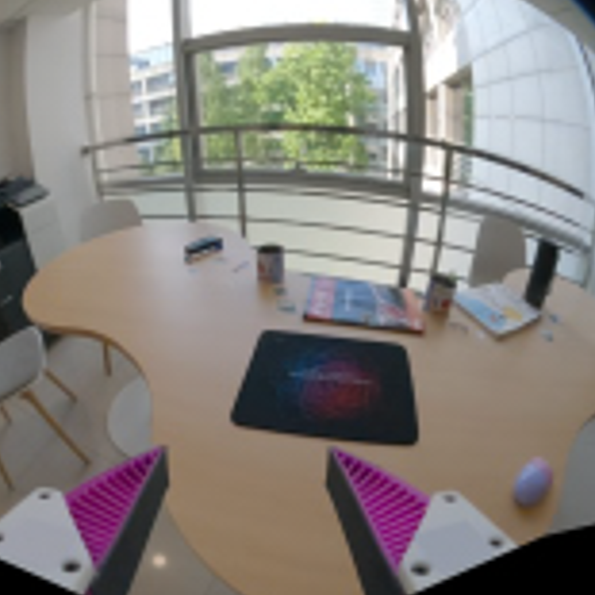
1. i need the depth for the cup at pixel (270, 270)
Roughly is fine.
865 mm
2. Need the farther of the spot at pixel (408, 500) and the spot at pixel (370, 324) from the camera.
The spot at pixel (370, 324)
3. Which of the dark mouse mat and the spot at pixel (316, 474) is at the greater distance from the camera?
The dark mouse mat
4. Give the pixel coordinates of a blue booklet.
(497, 309)
5. Camera-to-colourful book at pixel (358, 301) range? Roughly is fine.
811 mm
